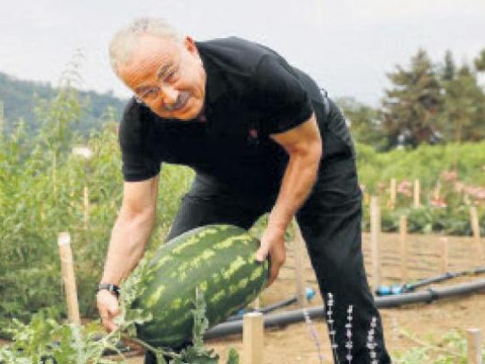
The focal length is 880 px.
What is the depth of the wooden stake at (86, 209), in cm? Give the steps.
Edges: (85, 185), (86, 228)
Physical size: about 27.5 cm
Size in pixels = sqrt((86 - 85)^2 + (228 - 185)^2) = 43 px
Distance = focal length * physical size / size in pixels = 880 * 27.5 / 43 = 562.8 cm
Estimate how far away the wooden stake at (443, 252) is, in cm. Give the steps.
Edges: (444, 236), (444, 272)
Physical size: about 33.3 cm
Size in pixels = 272 - 236 = 36 px
Distance = focal length * physical size / size in pixels = 880 * 33.3 / 36 = 814.0 cm
